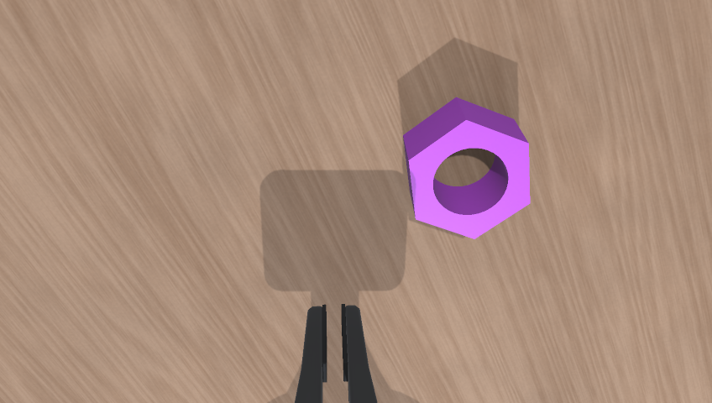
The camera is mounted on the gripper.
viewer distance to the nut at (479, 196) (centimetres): 19.8
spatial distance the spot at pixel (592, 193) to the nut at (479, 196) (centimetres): 3.8
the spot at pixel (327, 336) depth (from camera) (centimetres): 23.3
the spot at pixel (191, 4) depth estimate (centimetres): 17.8
